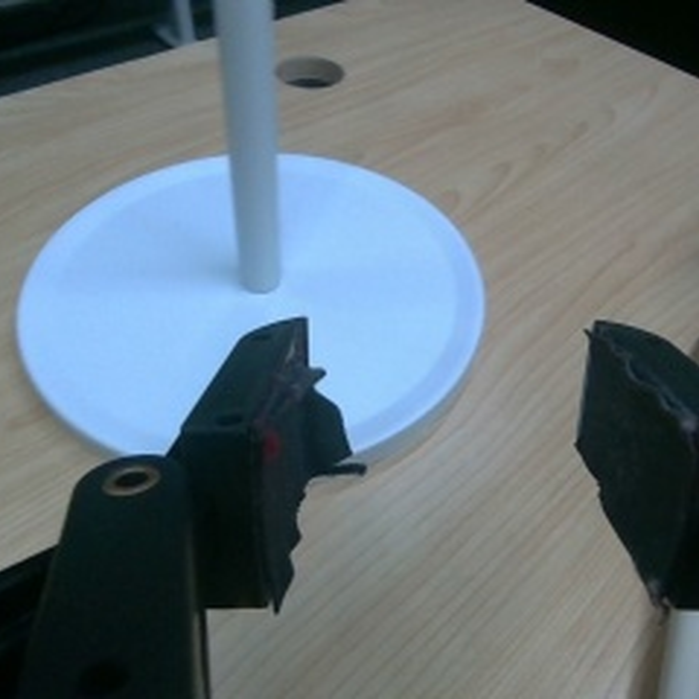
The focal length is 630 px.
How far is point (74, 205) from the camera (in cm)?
33.9
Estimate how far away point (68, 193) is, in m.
0.346
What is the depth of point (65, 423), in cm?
25.2
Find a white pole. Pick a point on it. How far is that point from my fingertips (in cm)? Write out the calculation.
Where the fingertips would meet: pixel (446, 361), depth ≈ 11.2 cm
White pole: pixel (254, 94), depth ≈ 22.7 cm
Forward = object depth − fingertip depth = 22.7 − 11.2 = 11.5 cm
Right of the fingertips ≈ -5.9 cm
Down from the fingertips ≈ -9.4 cm
Straight-line distance = √(forward² + right² + down²) = √(11.5² + (-5.9)² + (-9.4)²) = 16.0 cm
